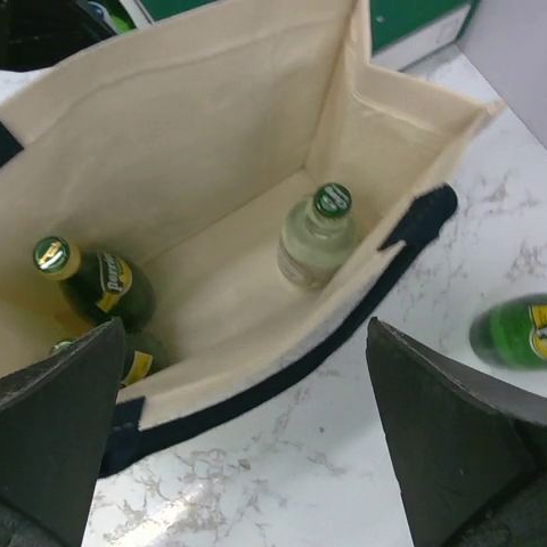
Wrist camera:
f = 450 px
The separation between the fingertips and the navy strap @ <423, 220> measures 12 cm.
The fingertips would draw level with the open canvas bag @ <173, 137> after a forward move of 21 cm.
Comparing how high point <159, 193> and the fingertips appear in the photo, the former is higher.
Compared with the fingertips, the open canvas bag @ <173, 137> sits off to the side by 5 cm left.
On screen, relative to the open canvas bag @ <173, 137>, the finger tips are lower.
